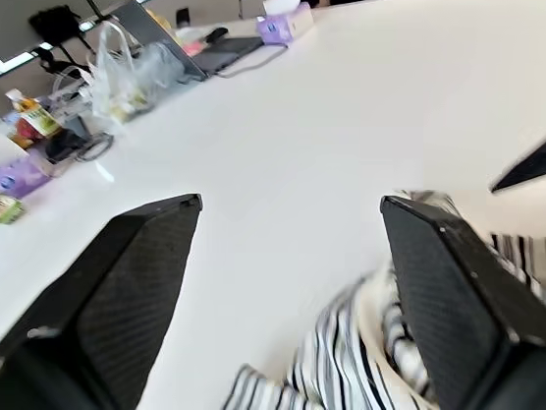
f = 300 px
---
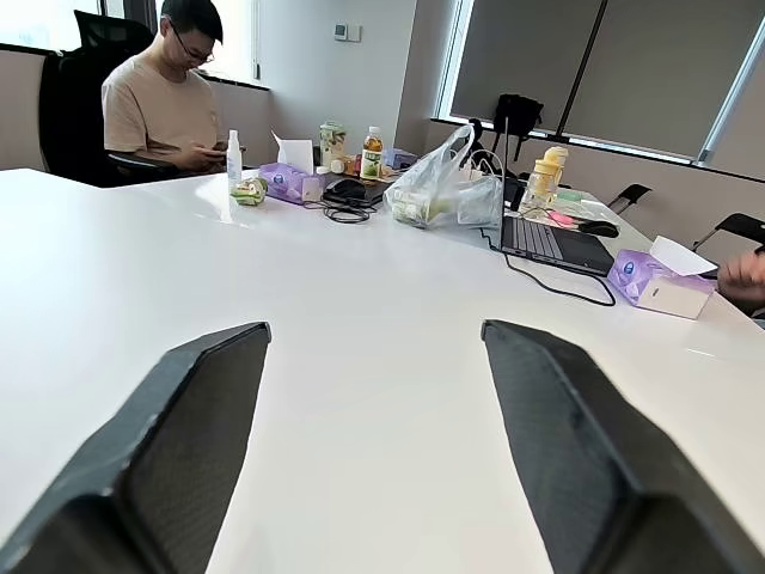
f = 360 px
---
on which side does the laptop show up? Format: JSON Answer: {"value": "right"}
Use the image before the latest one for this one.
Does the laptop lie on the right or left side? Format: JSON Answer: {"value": "left"}
